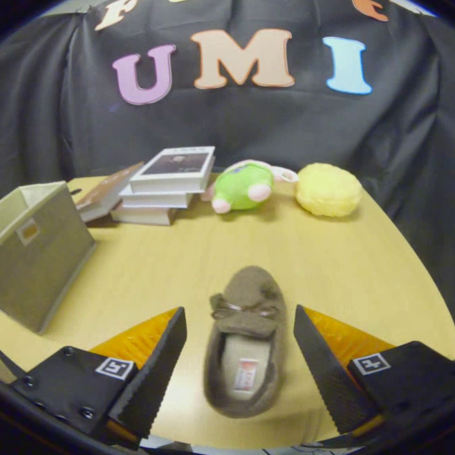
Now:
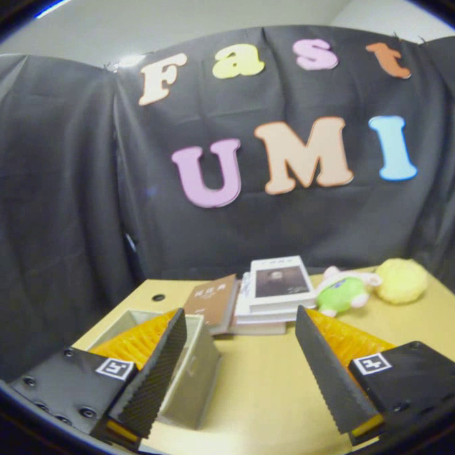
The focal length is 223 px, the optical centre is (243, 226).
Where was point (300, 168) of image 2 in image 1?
[234, 68]
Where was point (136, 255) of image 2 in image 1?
[70, 157]
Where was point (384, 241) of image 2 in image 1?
[322, 150]
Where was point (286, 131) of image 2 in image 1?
[224, 36]
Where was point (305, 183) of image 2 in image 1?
[239, 81]
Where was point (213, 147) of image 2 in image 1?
[150, 52]
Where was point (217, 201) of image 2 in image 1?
[148, 98]
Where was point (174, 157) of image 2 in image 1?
[114, 64]
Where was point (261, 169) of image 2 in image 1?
[193, 67]
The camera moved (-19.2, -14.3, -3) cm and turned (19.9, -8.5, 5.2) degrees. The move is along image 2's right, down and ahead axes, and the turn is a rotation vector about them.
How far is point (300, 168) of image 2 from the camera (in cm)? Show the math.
In image 1: (234, 68)
Lens distortion: too large to triangulate
Estimated depth ≈ 79.3 cm
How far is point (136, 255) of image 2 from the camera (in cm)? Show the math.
In image 1: (70, 157)
Lens distortion: too large to triangulate
Estimated depth ≈ 100.2 cm
